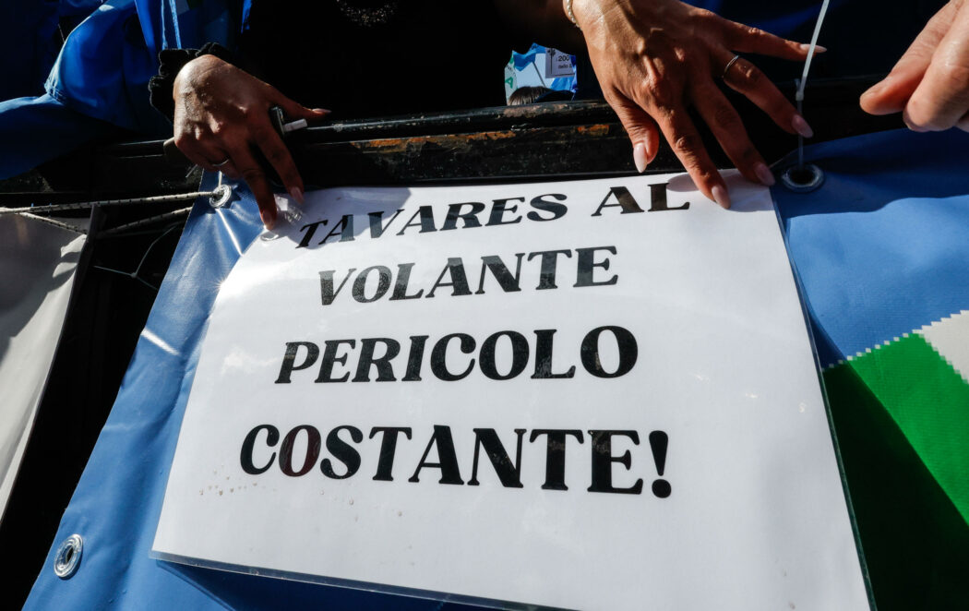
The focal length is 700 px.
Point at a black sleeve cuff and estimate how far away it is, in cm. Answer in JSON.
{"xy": [173, 70], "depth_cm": 50.9}
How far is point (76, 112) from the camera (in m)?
0.565
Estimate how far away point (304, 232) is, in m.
0.444
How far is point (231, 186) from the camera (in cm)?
49.2
